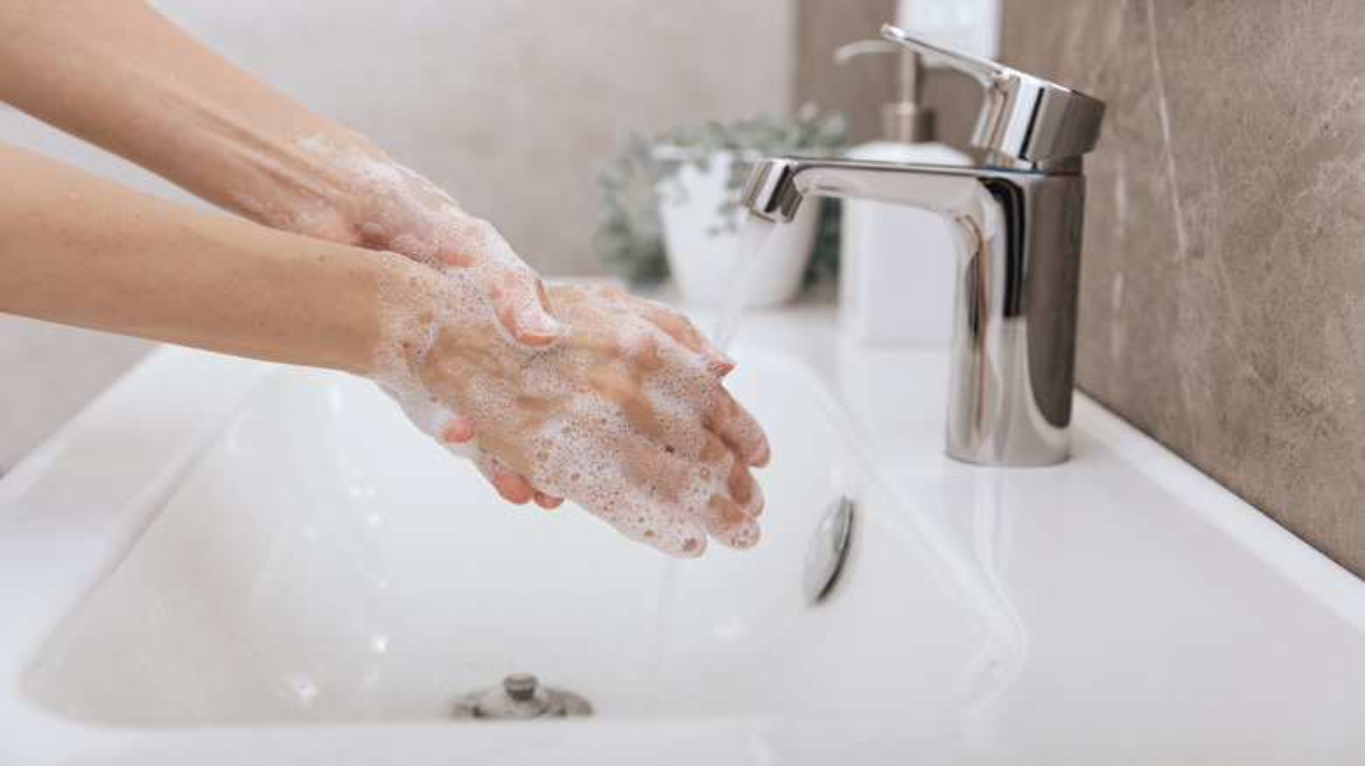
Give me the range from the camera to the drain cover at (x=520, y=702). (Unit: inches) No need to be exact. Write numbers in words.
Thirty-three inches.
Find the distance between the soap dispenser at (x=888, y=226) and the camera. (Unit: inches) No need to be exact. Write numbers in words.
Forty-one inches.
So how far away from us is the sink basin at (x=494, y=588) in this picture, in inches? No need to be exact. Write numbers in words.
Thirty-seven inches.
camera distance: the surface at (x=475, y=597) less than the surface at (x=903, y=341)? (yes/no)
Yes.
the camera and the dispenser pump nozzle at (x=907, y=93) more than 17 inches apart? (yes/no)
Yes.
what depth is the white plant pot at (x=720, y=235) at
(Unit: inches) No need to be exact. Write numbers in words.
Forty-seven inches.
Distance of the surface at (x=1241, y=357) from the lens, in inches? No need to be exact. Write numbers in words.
Thirty-one inches.
